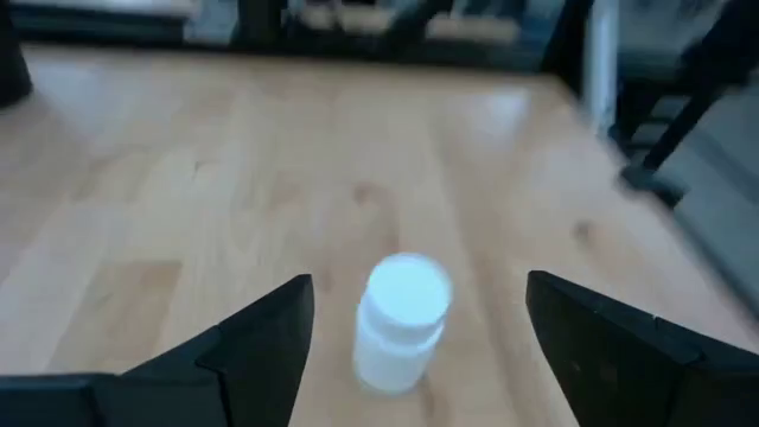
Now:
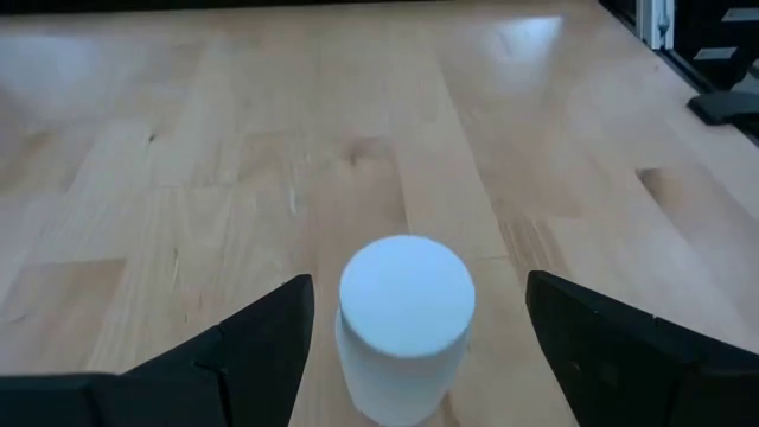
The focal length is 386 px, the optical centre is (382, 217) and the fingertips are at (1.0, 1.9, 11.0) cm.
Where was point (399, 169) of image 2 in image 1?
[395, 210]
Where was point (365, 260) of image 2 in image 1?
[383, 274]
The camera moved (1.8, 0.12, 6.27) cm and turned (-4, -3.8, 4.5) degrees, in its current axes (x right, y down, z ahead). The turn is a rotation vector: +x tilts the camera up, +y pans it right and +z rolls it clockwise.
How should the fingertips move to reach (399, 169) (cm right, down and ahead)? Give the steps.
Match in image 1: (395, 210)
Lens distortion: small
Without the rotation = (395, 210) rotated by (4, 3.8, -4.5) degrees = (419, 181)
Disparity in x = 419 − 399 = 20 px
Pixels from centre = 419 − 382 = 37 px
Depth = (focal length × move right − pixels from centre × move ahead) / disparity = (386 × 1.8 − 37 × 6.27) / 20 = (694.8 − 231.99) / 20 = 462.81 / 20 = 23.1 cm
Right of the camera = (x − centre x) × depth / focal length = (399 − 382) × 23.1 / 386 = 1.0 cm
Down from the camera = (y − centre y) × depth / focal length = (169 − 217) × 23.1 / 386 = -2.9 cm
Offset = (right, down, depth) − fingertips = (1.0, -2.9, 23.1) − (1.0, 1.9, 11.0) = (0.0, -4.8, 12.1) cm
Between the fingers? no
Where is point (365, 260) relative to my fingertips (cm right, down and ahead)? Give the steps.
Match in image 1: (383, 274)
Lens distortion: small
Without the rotation = (383, 274) rotated by (4, 3.8, -4.5) degrees = (412, 246)
Disparity in x = 412 − 365 = 47 px
Pixels from centre = 412 − 382 = 30 px
Depth = (focal length × move right − pixels from centre × move ahead) / disparity = (386 × 1.8 − 30 × 6.27) / 47 = (694.8 − 188.1) / 47 = 506.7 / 47 = 10.8 cm
Right of the camera = (x − centre x) × depth / focal length = (365 − 382) × 10.8 / 386 = -0.5 cm
Down from the camera = (y − centre y) × depth / focal length = (260 − 217) × 10.8 / 386 = 1.2 cm
Offset = (right, down, depth) − fingertips = (-0.5, 1.2, 10.8) − (1.0, 1.9, 11.0) = (-1.5, -0.7, -0.2) cm
Between the fingers? yes
